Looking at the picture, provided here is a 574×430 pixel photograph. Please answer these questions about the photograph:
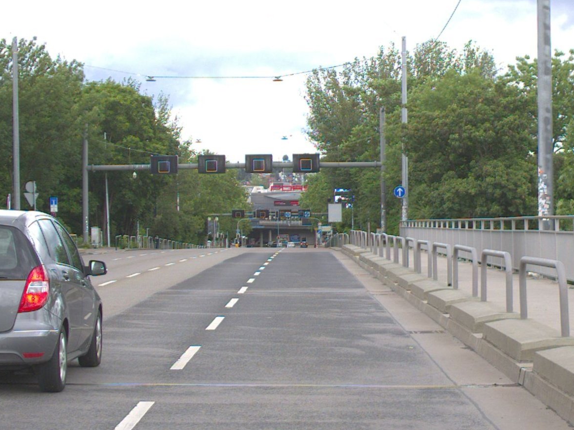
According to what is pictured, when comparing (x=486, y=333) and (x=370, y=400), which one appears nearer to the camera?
(x=370, y=400)

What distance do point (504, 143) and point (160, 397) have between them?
6657cm

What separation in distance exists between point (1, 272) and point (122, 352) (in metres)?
5.80

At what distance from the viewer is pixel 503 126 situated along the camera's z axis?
7782cm

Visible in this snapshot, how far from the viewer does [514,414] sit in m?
13.1

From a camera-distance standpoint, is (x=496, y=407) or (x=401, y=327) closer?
(x=496, y=407)

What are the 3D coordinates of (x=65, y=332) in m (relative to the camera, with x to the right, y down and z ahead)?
(-1.82, 0.96, 13.89)

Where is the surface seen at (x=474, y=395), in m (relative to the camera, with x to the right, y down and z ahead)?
(1.62, 1.55, 14.45)

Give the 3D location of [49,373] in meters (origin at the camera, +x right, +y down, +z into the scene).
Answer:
(-1.89, 1.26, 13.44)

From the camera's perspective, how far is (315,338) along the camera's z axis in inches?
824

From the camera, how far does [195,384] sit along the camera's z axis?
15274 millimetres

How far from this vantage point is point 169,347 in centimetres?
1977

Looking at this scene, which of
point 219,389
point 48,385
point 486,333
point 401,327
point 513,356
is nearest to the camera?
point 48,385

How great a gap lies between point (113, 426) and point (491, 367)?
6.00 metres

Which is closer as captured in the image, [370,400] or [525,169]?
[370,400]

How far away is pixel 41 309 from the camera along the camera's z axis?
13.3 meters

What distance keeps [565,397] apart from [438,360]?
475cm

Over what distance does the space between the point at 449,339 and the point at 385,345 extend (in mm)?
1223

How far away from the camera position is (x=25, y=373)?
13361 mm

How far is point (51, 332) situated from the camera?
13464mm

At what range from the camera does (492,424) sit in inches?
491

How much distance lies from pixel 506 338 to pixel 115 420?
655 cm

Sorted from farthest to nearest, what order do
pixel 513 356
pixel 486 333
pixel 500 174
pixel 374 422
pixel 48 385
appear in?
pixel 500 174
pixel 486 333
pixel 513 356
pixel 48 385
pixel 374 422
